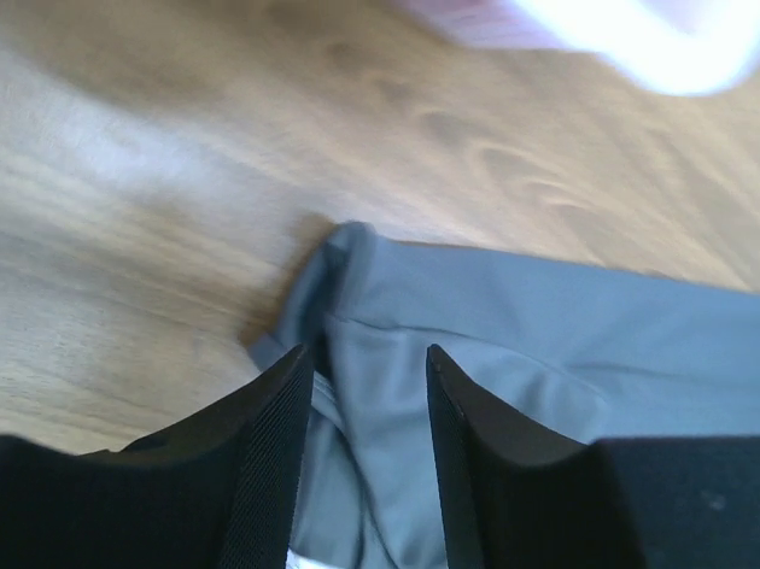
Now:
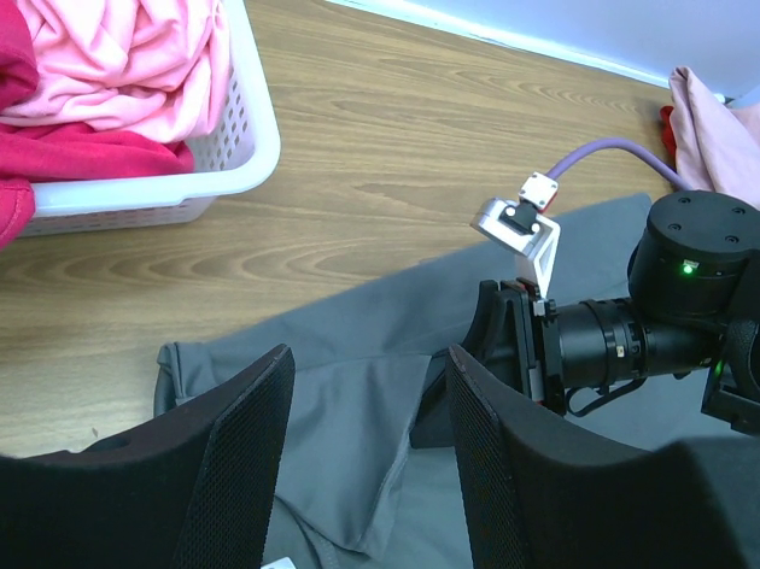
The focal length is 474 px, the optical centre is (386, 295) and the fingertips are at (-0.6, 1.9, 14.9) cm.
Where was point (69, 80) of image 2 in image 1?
out of view
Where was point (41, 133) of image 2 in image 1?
out of view
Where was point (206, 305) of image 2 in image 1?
[411, 181]
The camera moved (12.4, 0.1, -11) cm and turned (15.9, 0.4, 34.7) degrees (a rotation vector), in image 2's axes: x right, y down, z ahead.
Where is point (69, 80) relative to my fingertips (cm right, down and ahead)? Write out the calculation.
In image 1: out of view, so can't triangulate
Depth by eye ≈ 22.9 cm
Right of the camera ≈ -15.6 cm
Down from the camera ≈ -10.5 cm
Offset = (right, down, depth) − fingertips = (-15.6, -10.5, 22.9) − (-0.6, 1.9, 14.9) = (-15.0, -12.4, 8.0) cm
Would closing now pinch that exact spot? no
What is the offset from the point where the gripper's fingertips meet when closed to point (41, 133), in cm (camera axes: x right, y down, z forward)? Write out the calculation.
In image 1: out of view, so can't triangulate
Depth by eye ≈ 22.5 cm
Right of the camera ≈ -16.6 cm
Down from the camera ≈ -7.8 cm
Offset = (right, down, depth) − fingertips = (-16.6, -7.8, 22.5) − (-0.6, 1.9, 14.9) = (-16.0, -9.7, 7.6) cm
Would closing now pinch that exact spot? no
